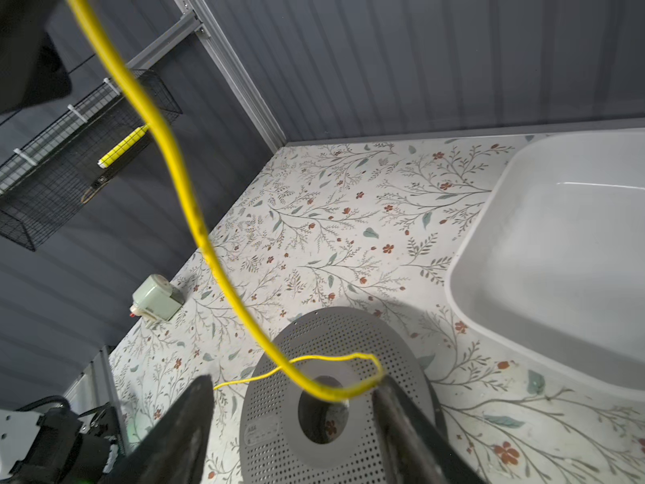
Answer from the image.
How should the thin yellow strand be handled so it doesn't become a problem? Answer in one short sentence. Guide it gently and keep it free of slack loops so it doesn't tangle or snag.
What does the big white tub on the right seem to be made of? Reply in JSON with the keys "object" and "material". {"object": "white tub", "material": "plastic"}
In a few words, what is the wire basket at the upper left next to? The grey ribbed wall
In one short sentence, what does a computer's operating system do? It manages the computer's hardware and lets other programs run on it.
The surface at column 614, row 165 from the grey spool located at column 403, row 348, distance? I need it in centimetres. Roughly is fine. They're about 29 centimetres apart.
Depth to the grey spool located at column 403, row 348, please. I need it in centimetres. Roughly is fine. That's 27 centimetres.
